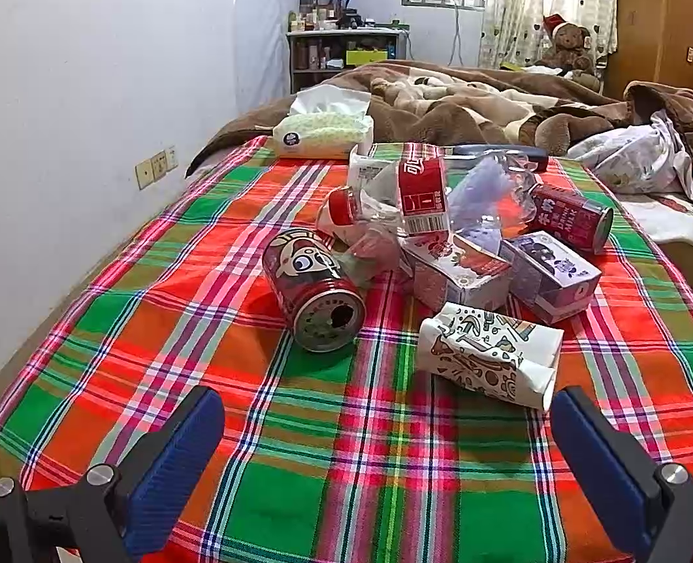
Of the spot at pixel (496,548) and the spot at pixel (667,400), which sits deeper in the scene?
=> I'd go with the spot at pixel (667,400).
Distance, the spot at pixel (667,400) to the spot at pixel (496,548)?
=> roughly 15.9 centimetres
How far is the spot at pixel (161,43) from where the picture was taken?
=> It's about 119.2 centimetres away.
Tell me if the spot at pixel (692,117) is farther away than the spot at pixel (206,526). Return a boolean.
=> True
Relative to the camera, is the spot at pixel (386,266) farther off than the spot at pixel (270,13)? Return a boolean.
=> False
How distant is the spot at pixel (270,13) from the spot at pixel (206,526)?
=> roughly 240.1 centimetres
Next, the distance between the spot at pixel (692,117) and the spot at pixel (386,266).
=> They're about 111.8 centimetres apart.
